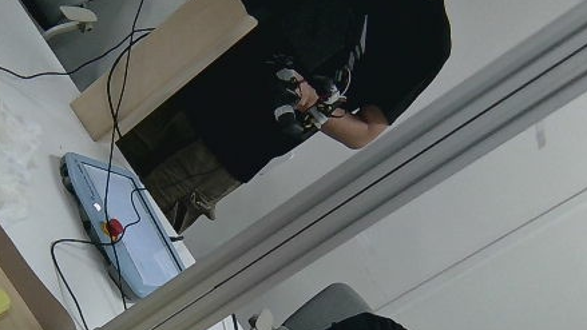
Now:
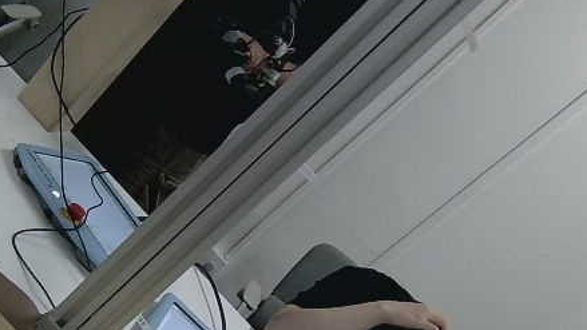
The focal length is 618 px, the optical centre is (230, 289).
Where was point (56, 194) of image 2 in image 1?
[97, 207]
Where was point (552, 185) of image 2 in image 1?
[573, 255]
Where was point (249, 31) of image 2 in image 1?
[302, 72]
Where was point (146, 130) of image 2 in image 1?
[186, 150]
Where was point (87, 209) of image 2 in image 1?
[125, 225]
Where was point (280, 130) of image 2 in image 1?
[343, 196]
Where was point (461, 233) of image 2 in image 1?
[477, 289]
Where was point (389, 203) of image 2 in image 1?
[410, 250]
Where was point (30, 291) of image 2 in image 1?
[65, 305]
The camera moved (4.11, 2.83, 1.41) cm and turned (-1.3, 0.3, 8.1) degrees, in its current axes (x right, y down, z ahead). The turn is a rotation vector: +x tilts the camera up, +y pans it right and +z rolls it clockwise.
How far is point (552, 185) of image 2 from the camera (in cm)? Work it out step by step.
Match in image 1: (573, 255)
Lens distortion: small
Without the rotation = (573, 255) rotated by (1.3, -0.3, -8.1) degrees = (560, 193)
Shift in x = 560 − 552 = 8 px, too small to triangulate
Depth by eye ≈ 225.2 cm
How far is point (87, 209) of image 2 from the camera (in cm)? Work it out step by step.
Match in image 1: (125, 225)
Lens distortion: small
Without the rotation = (125, 225) rotated by (1.3, -0.3, -8.1) degrees = (112, 227)
Shift in x = 112 − 87 = 25 px
Pixels from centre = 112 − 230 = -118 px
Depth = (focal length × move right − pixels from centre × move ahead) ÷ shift = (618 × 4.11 − (-118) × 1.41) ÷ 25 = (2539.98 − (-166.38)) ÷ 25 = 2706.36 ÷ 25 = 108.3 cm
